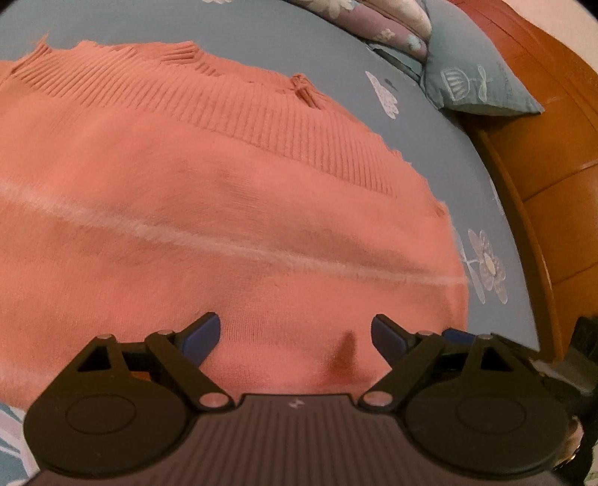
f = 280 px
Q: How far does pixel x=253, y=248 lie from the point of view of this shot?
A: 16.1 cm
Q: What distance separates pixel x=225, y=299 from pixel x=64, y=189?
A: 11.1 cm
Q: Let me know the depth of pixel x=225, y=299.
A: 14.6 cm
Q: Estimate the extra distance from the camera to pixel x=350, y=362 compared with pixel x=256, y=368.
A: 3.2 cm
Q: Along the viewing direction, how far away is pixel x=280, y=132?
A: 20.2 cm
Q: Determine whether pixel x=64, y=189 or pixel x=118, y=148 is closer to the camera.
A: pixel x=64, y=189
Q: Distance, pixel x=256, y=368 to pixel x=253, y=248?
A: 6.9 cm
